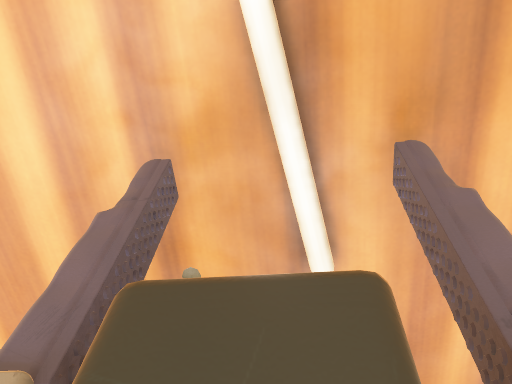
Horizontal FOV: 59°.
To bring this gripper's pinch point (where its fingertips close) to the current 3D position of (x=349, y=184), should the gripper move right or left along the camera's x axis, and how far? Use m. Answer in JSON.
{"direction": "right", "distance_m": 0.030}

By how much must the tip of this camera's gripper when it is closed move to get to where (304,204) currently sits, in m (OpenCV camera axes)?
(0.010, 0.013, 0.018)

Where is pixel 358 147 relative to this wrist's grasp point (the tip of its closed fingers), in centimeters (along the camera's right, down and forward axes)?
(3.2, -1.0, 1.6)

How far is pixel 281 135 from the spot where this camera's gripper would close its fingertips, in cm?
1.4

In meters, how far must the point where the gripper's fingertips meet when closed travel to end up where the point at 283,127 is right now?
0.017

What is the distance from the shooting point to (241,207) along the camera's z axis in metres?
0.201

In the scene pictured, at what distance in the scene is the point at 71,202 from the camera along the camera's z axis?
20.5 cm

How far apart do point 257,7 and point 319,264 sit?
4.32 inches

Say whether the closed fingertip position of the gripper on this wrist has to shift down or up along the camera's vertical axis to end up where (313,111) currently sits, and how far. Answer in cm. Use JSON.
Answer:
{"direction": "up", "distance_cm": 2.4}

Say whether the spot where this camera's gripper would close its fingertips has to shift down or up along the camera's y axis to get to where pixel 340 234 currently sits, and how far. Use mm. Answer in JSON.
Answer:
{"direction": "down", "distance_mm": 27}

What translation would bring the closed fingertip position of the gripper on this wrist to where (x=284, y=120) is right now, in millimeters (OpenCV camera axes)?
(1, -19, 1)

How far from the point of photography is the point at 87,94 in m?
0.180

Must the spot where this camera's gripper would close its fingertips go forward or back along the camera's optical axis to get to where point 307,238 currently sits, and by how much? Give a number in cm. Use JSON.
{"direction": "forward", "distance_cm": 2.6}

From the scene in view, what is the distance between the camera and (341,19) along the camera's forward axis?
0.529 feet

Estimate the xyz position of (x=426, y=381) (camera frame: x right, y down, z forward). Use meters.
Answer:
(0.094, 0.104, 0.247)

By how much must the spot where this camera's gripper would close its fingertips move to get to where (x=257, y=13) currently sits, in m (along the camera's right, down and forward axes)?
(-0.009, -0.052, -0.017)

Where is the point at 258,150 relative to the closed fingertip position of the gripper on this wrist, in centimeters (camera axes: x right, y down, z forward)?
(-0.9, -0.9, 1.9)

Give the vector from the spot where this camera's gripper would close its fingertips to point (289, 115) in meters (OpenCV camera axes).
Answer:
(0.003, -0.021, 0.000)
